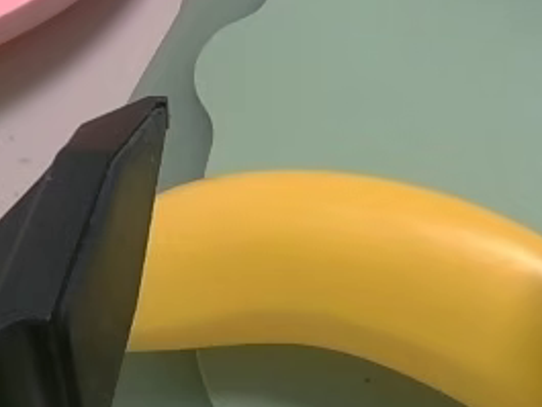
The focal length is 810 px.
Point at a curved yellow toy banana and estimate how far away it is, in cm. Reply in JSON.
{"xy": [416, 281], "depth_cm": 14.9}
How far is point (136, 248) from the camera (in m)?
0.111
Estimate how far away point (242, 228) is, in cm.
16.0
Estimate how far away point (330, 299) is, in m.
0.154
